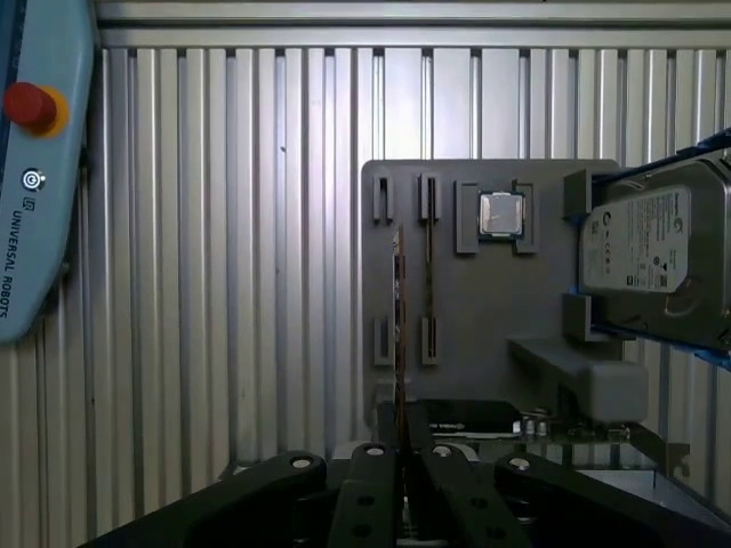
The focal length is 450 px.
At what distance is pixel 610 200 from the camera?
310 mm

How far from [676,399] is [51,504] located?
52.5 cm

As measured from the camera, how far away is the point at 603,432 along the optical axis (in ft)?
0.967

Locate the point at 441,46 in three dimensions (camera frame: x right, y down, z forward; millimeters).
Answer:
(61, -187, 361)

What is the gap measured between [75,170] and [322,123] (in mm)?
188

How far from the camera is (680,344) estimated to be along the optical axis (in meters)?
0.247

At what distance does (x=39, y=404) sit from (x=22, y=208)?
16.5 cm

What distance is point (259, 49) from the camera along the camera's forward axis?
36.1 centimetres

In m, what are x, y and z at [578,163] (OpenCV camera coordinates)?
(0.169, -0.091, 0.357)

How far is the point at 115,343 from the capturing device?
36.8 centimetres

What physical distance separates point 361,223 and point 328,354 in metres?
0.109

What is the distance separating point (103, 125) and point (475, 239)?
0.312m

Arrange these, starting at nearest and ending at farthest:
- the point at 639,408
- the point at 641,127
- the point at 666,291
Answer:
the point at 639,408
the point at 666,291
the point at 641,127

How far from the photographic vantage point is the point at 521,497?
0.355 ft

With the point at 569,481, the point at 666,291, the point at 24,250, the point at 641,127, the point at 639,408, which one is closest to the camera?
the point at 569,481

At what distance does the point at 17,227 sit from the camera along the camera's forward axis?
325 millimetres

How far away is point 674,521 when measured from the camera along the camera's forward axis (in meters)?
0.085

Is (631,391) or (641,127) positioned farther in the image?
(641,127)

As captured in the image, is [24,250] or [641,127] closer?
[24,250]

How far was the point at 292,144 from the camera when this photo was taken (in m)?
0.362

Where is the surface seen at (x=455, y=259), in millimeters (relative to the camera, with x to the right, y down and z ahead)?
(71, -15, 358)

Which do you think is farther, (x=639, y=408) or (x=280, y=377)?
(x=280, y=377)

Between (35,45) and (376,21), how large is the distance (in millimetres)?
252
